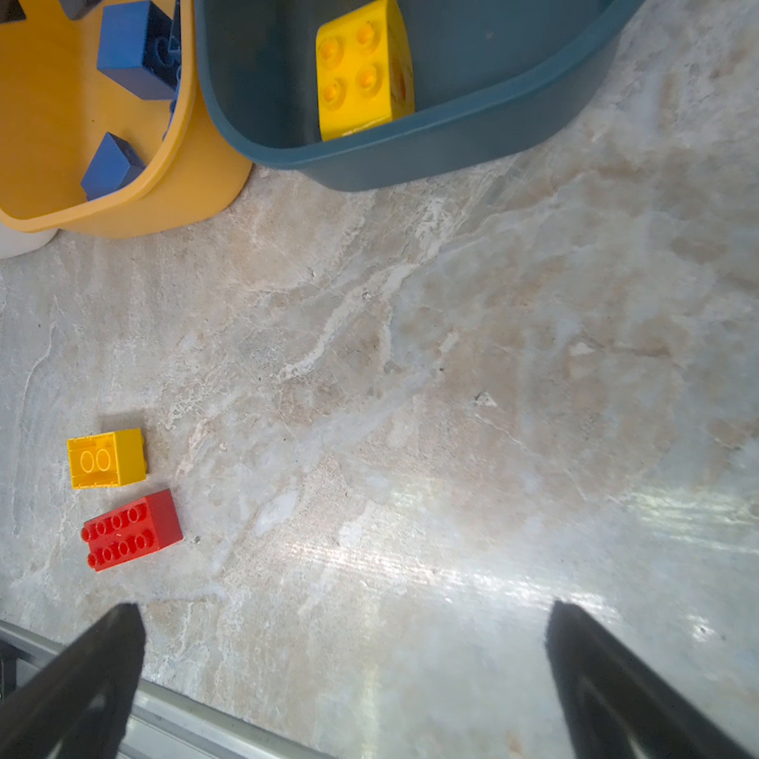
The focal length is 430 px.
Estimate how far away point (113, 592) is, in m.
0.302
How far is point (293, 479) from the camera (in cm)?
23.7
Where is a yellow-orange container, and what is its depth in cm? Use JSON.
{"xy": [48, 105], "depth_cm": 27.4}
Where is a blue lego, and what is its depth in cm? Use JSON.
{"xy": [116, 166], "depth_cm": 26.4}
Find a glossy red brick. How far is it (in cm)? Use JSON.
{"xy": [137, 528], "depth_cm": 26.5}
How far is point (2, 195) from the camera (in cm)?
24.5
